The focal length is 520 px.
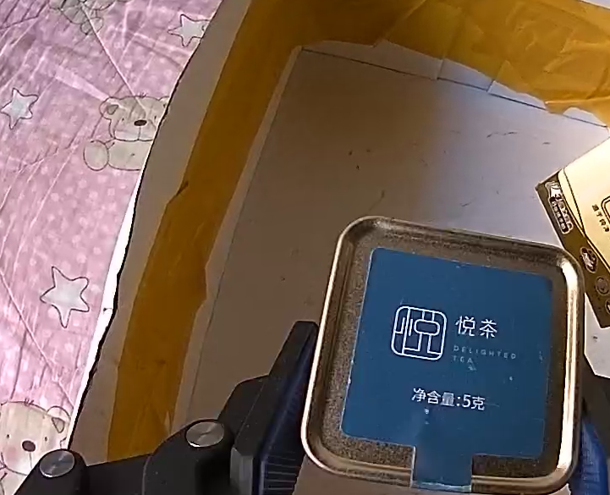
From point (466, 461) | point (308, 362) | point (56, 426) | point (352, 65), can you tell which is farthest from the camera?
point (352, 65)

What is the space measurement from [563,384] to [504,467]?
0.02 meters

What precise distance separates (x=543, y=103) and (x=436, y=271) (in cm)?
26.4

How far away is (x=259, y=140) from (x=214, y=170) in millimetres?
68

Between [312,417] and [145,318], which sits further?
[145,318]

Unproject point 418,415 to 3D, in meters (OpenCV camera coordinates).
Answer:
(0.018, 0.028, 0.082)

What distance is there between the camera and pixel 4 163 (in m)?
0.28

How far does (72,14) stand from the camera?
0.32 meters

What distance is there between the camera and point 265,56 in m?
0.24

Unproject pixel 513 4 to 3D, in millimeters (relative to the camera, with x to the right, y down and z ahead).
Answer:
(109, -133, 244)

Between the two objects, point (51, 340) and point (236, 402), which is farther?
point (51, 340)

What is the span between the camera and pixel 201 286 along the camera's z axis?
0.22 meters

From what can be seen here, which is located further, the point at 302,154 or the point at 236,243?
the point at 302,154

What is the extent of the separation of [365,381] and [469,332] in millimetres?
20

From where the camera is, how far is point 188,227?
19.2cm

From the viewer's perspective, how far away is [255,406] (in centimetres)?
8.9

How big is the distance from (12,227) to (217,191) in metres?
0.14

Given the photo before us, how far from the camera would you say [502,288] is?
88 mm

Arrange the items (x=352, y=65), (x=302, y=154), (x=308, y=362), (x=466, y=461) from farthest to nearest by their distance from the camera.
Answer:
(x=352, y=65)
(x=302, y=154)
(x=308, y=362)
(x=466, y=461)

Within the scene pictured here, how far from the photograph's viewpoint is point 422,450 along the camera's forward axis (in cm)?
7.9

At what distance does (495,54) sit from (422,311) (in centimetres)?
24.7

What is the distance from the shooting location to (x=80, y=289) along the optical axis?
248 mm

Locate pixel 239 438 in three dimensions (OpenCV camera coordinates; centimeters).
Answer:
(-1.2, 3.2, 8.3)
